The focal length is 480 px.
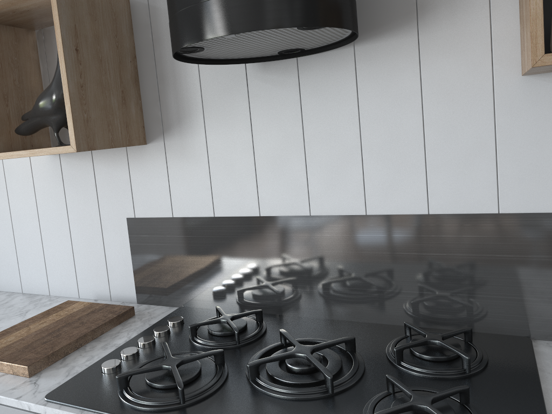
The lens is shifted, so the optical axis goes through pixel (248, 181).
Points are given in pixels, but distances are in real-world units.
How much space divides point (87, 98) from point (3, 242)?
0.93 m

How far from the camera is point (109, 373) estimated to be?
113cm

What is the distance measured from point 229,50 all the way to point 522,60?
2.10 feet

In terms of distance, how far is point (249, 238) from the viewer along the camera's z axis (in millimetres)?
1398

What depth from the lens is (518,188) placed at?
3.54ft

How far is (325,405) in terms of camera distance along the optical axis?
3.02 feet

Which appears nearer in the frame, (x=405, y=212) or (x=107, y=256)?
(x=405, y=212)

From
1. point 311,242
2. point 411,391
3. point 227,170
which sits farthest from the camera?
point 227,170

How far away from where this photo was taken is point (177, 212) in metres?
1.50

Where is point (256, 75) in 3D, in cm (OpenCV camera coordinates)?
(2, -29, 132)

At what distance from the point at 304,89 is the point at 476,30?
1.39 ft

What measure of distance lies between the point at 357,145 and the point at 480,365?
1.86 ft

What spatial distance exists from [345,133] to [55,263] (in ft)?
3.91

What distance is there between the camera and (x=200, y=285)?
4.92 ft

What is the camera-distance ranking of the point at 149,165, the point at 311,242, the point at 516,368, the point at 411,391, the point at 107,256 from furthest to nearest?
the point at 107,256 → the point at 149,165 → the point at 311,242 → the point at 516,368 → the point at 411,391

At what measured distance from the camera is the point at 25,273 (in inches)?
73.3

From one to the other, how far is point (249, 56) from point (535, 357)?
96 cm

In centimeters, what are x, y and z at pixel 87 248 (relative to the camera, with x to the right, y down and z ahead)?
(-57, 24, 170)

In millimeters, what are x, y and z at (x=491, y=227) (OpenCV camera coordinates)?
(568, 107, 1111)

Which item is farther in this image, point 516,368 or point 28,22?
point 28,22

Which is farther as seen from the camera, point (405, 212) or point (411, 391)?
point (405, 212)

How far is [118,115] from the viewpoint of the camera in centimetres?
141

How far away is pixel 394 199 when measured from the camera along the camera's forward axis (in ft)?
3.95
